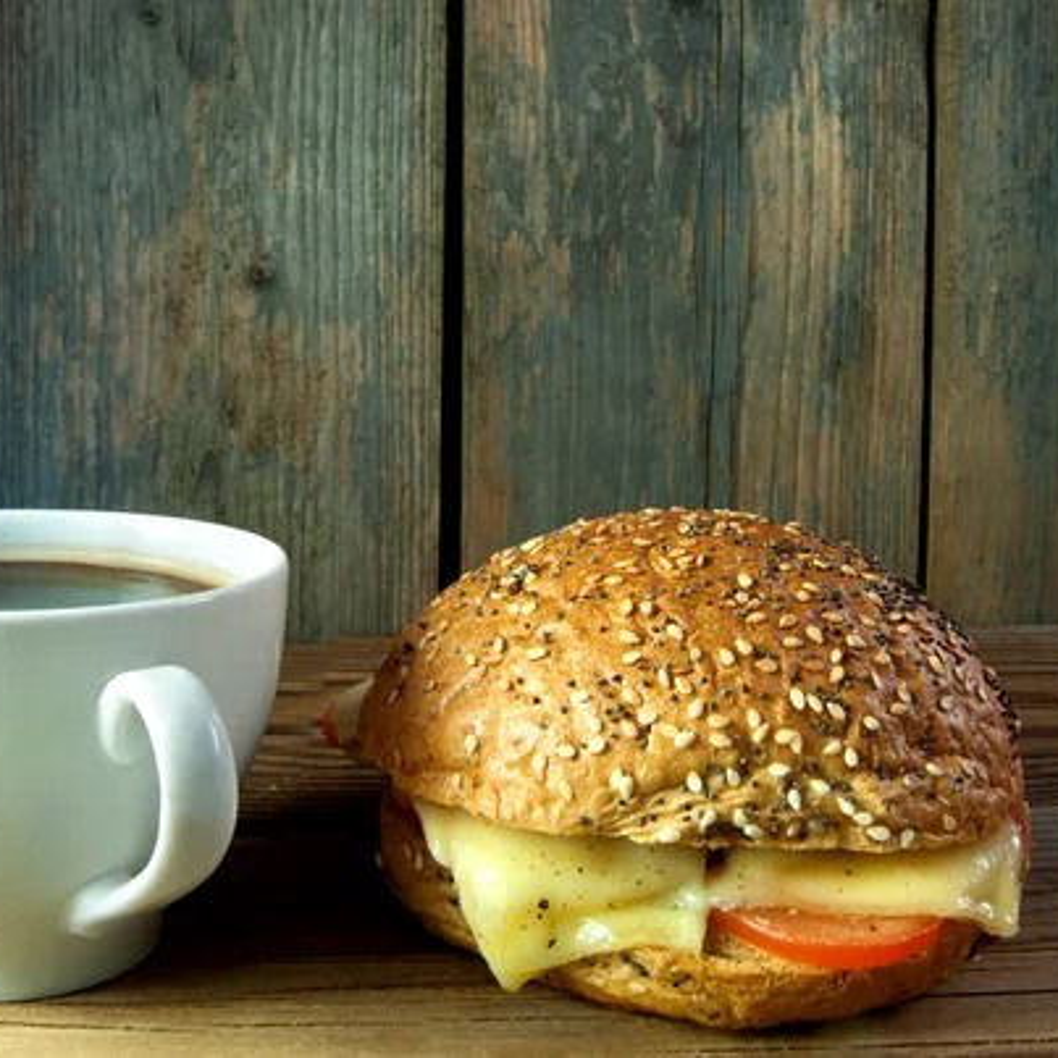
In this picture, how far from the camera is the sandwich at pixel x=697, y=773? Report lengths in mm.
It's roughly 390 millimeters from the lens.
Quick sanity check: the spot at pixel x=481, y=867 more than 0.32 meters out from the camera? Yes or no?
Yes.
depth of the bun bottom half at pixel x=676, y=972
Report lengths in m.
0.392 meters from the camera.
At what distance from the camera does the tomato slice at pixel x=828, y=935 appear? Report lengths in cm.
Estimated at 39.1 centimeters.
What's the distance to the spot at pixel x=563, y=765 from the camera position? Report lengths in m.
Its depth is about 0.395 meters.
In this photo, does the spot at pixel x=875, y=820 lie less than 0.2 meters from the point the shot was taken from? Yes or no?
No.
